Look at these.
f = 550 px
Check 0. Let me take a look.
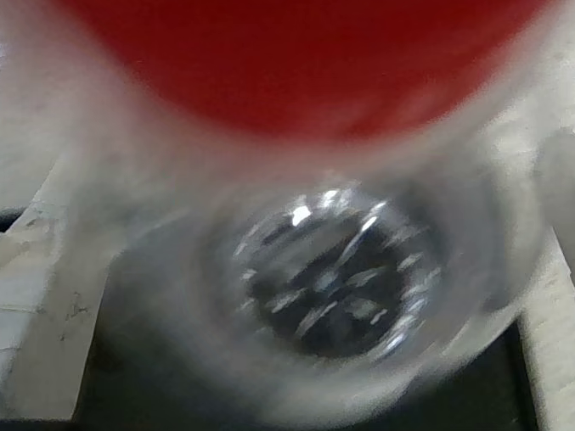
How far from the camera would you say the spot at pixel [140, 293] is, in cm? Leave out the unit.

17.2

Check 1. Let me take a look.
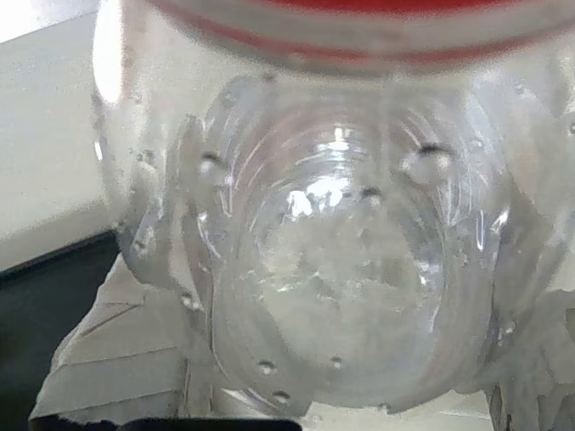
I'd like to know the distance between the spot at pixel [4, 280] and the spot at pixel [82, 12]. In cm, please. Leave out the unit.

21.5

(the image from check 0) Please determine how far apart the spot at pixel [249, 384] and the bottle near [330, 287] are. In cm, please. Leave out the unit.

3.7

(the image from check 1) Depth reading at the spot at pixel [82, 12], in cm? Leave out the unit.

42.7

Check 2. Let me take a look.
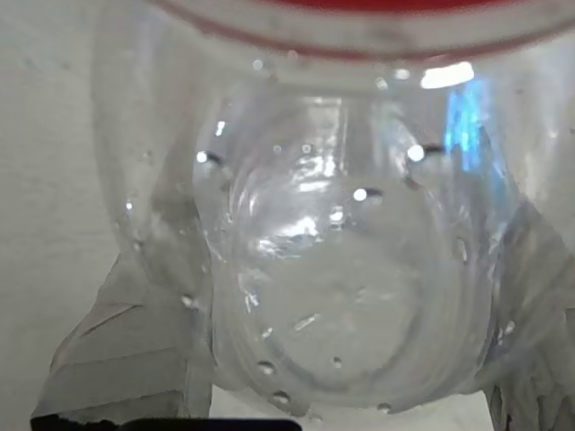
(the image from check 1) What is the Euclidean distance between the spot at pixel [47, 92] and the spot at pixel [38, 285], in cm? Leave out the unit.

15.3

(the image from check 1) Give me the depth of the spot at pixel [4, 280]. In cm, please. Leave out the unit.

39.6

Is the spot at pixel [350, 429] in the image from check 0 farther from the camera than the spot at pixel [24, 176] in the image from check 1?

no

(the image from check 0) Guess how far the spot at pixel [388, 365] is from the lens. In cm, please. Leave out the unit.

16.1

